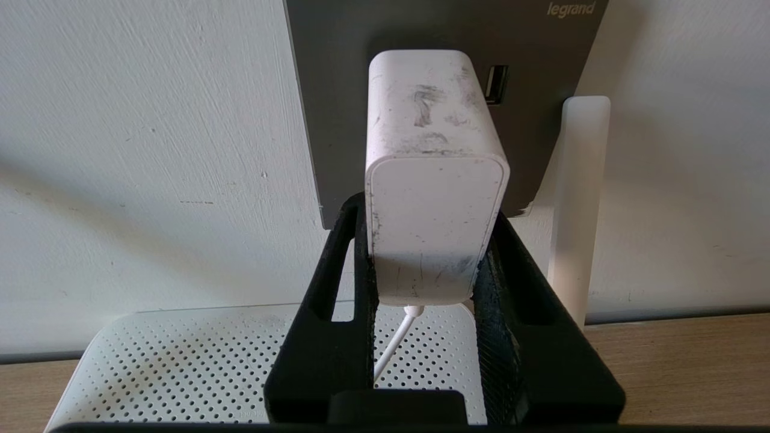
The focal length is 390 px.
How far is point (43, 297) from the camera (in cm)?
21.6
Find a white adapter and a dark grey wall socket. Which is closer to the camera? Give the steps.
White adapter: pixel (437, 164), depth ≈ 8.2 cm
Dark grey wall socket: pixel (525, 38), depth ≈ 11.5 cm
Comparison: 8.2 < 11.5
Closer: white adapter
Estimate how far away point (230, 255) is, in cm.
19.5
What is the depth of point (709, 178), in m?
0.18
